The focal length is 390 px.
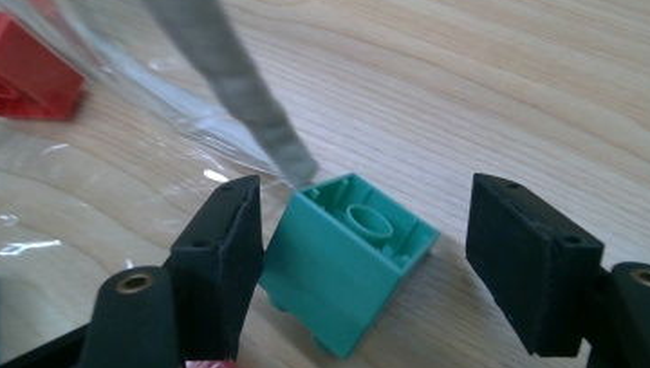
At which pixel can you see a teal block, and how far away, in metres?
(342, 260), 0.075 metres

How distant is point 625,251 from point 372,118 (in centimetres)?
8.4

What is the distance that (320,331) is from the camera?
80 millimetres

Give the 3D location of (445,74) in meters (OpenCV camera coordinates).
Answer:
(0.044, -0.040, 0.140)

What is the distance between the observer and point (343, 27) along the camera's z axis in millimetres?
155

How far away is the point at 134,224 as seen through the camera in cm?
12.6

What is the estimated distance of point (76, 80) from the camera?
0.473ft

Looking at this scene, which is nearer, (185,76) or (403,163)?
(403,163)

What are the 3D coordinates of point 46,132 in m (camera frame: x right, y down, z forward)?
(-0.103, -0.019, 0.146)

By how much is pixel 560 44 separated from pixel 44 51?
0.181 m

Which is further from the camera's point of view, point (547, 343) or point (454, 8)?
point (454, 8)

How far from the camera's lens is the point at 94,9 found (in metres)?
0.173

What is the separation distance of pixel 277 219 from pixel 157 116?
0.065 metres

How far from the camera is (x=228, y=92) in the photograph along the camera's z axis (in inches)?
2.96

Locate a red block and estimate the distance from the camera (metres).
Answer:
[8,67], 0.121 metres

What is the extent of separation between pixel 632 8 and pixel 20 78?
0.218 meters

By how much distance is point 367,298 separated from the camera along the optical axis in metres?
0.074

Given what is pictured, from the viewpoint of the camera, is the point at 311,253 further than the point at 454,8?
No

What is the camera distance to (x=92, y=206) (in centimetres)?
13.0
